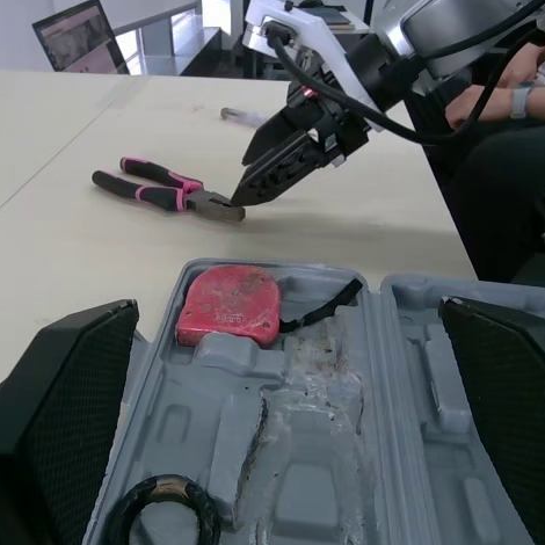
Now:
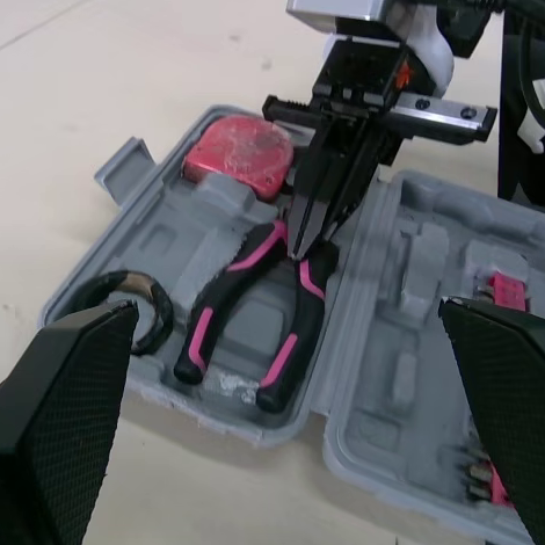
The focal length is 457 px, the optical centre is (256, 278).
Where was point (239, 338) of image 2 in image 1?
[294, 515]
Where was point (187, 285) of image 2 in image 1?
[222, 473]
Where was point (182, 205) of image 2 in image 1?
[187, 377]
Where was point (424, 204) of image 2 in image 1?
[418, 303]
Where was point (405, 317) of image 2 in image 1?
[449, 434]
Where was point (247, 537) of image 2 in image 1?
out of view
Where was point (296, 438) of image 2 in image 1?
out of view
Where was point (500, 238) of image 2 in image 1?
hidden
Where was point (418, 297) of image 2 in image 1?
[457, 410]
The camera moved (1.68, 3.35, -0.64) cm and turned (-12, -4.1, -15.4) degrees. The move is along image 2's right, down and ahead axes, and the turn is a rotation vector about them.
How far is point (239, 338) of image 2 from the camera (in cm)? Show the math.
Same point in image 1: (294, 515)
Lens distortion: small
Without the rotation = (294, 515) rotated by (12, 4.1, 15.4) degrees = (275, 411)
Parallax in y = 411 - 338 = 73 px
Pixels from centre = 411 - 278 = 133 px
Depth = (focal length * move down - pixels from centre * move ahead) / parallax = (457 * 3.35 - 133 * (-0.64)) / 73 = (1530.95 - (-85.12)) / 73 = 1616.07 / 73 = 22.1 cm
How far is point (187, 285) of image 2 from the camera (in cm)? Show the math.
Same point in image 1: (222, 473)
Lens distortion: small
Without the rotation = (222, 473) rotated by (12, 4.1, 15.4) degrees = (221, 358)
Parallax in y = 358 - 285 = 73 px
Pixels from centre = 358 - 278 = 80 px
Depth = (focal length * move down - pixels from centre * move ahead) / parallax = (457 * 3.35 - 80 * (-0.64)) / 73 = (1530.95 - (-51.2)) / 73 = 1582.15 / 73 = 21.7 cm
